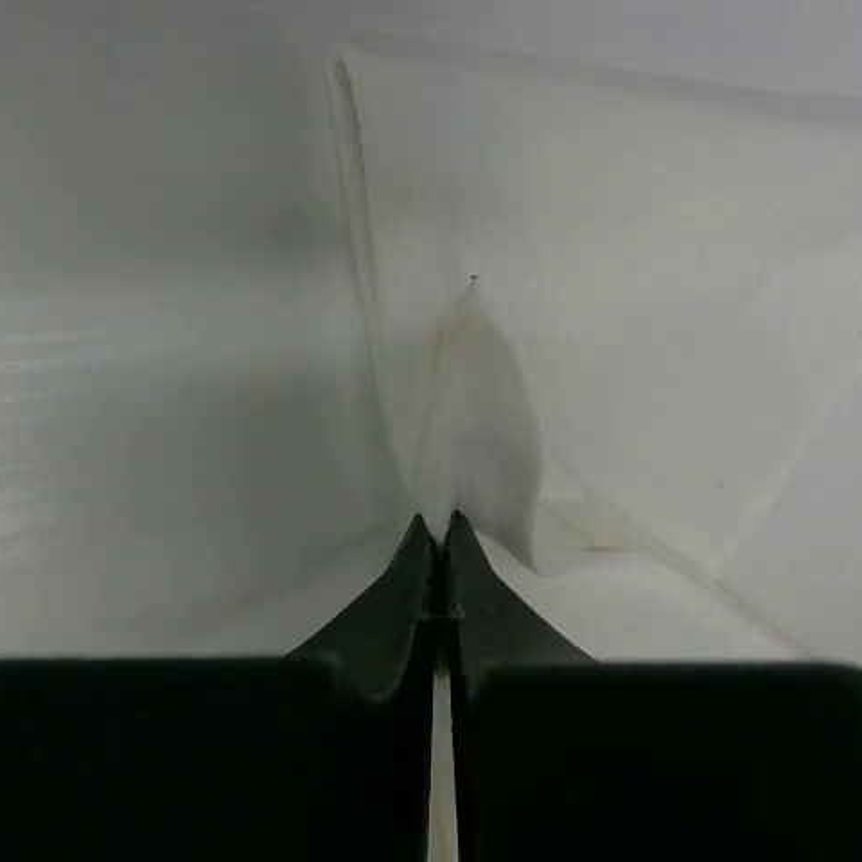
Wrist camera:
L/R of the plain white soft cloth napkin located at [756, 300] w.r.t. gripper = right
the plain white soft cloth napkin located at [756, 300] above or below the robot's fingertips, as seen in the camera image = above
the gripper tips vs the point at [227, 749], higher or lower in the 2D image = higher
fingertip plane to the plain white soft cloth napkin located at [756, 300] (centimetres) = 7.2
